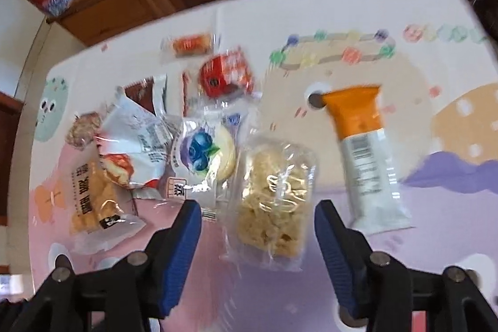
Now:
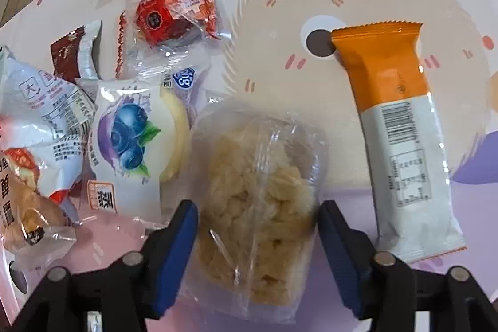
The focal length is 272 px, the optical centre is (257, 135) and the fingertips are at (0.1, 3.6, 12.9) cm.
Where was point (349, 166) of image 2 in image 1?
[332, 175]
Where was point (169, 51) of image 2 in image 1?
[223, 102]
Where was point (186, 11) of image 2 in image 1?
[235, 79]
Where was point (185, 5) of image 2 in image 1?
[234, 75]
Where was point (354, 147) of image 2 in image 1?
[335, 163]
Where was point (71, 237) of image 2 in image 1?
[140, 222]
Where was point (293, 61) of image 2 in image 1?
[300, 111]
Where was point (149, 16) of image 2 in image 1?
[211, 79]
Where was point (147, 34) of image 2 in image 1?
[208, 90]
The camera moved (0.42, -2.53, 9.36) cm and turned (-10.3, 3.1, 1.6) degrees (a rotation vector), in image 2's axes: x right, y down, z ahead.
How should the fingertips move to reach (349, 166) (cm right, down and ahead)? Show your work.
In image 1: (332, 175)
Lens distortion: small
Without the rotation = (332, 175) rotated by (10.3, -3.1, -1.6) degrees = (316, 124)
Shift in y = 124 − 166 = -42 px
Pixels from centre = 124 − 135 = -11 px
Depth = (focal length × move down − pixels from centre × move ahead) ÷ shift = (272 × (-2.53) − (-11) × 9.36) ÷ (-42) = (-688.16 − (-102.96)) ÷ (-42) = -585.2 ÷ (-42) = 13.9 cm
Right of the camera ≈ 4.9 cm
Down from the camera ≈ 1.7 cm
Offset = (right, down, depth) − fingertips = (4.9, 1.7, 13.9) − (0.1, 3.6, 12.9) = (4.8, -1.9, 1.0) cm
Between the fingers? maybe
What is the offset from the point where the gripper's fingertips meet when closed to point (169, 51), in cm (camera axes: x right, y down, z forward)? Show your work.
In image 1: (223, 102)
Lens distortion: too large to triangulate
Estimated depth ≈ 15.4 cm
Right of the camera ≈ -5.3 cm
Down from the camera ≈ -5.1 cm
Offset = (right, down, depth) − fingertips = (-5.3, -5.1, 15.4) − (0.1, 3.6, 12.9) = (-5.4, -8.7, 2.5) cm
Between the fingers? no
